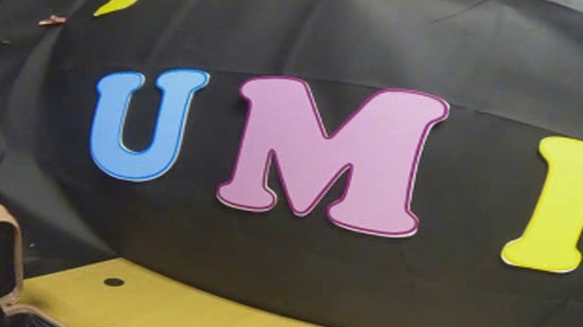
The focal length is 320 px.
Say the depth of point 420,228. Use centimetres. around 52.8 cm
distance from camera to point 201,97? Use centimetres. around 69.3 cm
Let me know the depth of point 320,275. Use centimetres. around 60.8 cm
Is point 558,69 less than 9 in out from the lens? nope
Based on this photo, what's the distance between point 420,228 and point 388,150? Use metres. around 0.171 m
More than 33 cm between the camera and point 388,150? yep
